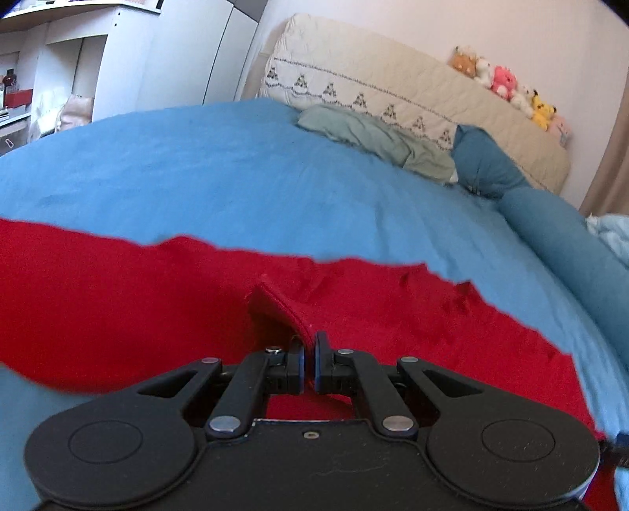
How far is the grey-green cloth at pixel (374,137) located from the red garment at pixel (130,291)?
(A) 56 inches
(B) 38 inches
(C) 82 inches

(B) 38 inches

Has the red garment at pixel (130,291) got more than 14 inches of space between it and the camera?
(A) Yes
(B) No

(B) No

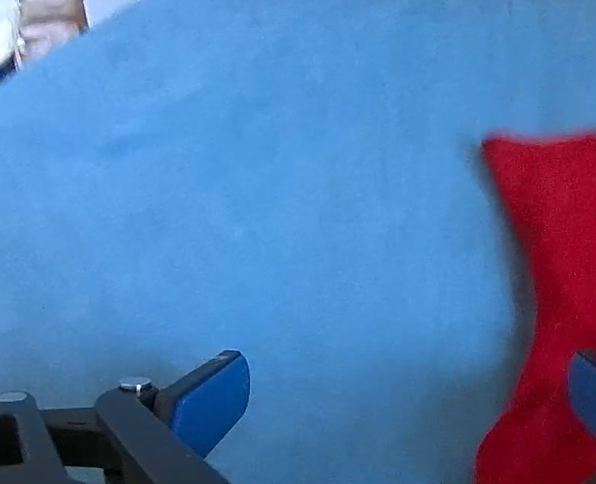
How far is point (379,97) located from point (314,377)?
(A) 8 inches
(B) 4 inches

(A) 8 inches

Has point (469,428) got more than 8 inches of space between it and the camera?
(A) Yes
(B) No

(B) No

